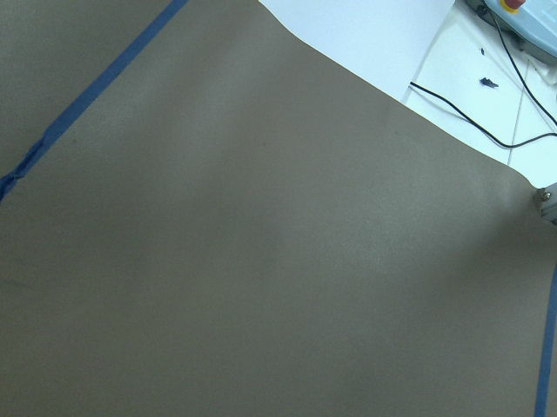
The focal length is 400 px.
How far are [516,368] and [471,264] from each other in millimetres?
84

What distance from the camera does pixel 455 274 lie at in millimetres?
320

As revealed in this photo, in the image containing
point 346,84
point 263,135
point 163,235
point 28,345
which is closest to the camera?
point 28,345

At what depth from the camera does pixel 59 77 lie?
0.28 metres

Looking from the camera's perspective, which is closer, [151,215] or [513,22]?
[151,215]

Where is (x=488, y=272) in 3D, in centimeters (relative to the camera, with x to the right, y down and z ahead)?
(17.2, 5.0, 33.2)

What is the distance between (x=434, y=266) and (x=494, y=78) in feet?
1.36

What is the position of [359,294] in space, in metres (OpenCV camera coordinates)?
(0.058, 0.060, 0.289)

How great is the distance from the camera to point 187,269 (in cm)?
25.8

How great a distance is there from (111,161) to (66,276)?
79mm

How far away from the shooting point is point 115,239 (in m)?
0.25

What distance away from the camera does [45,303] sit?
0.23 meters

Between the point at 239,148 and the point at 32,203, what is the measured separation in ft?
0.46

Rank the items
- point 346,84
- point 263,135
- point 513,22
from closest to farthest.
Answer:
point 263,135 → point 346,84 → point 513,22

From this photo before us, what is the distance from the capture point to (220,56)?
0.33 m

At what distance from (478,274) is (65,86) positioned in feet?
1.12

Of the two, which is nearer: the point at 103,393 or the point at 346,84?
the point at 103,393

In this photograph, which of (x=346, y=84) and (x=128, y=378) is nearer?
(x=128, y=378)

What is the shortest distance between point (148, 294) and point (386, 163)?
214mm

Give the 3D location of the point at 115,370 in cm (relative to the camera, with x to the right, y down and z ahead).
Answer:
(-9.1, 8.9, 22.5)

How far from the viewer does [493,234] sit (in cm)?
34.8

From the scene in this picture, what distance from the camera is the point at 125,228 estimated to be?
0.836 ft

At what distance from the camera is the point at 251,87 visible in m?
0.33
